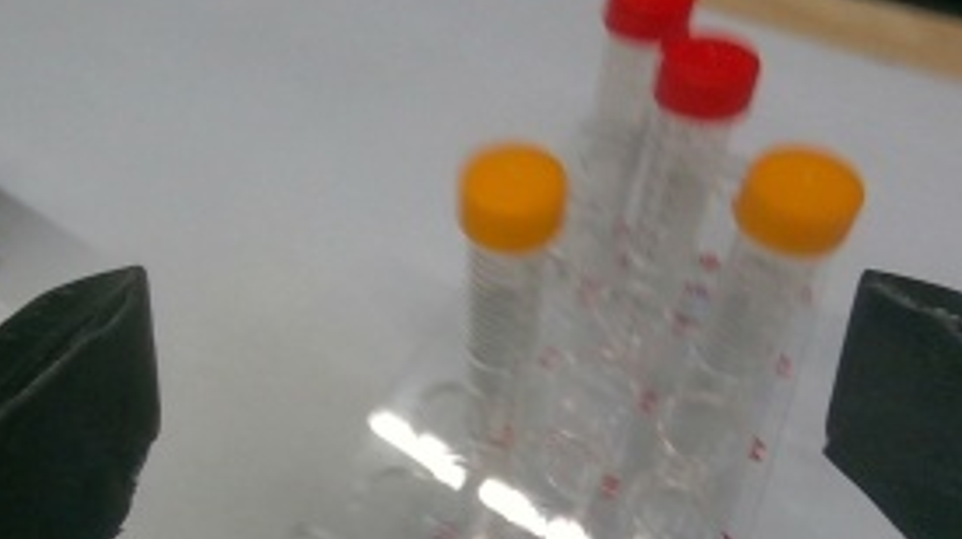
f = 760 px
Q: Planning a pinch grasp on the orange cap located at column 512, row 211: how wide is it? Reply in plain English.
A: The orange cap located at column 512, row 211: about 1.9 cm.
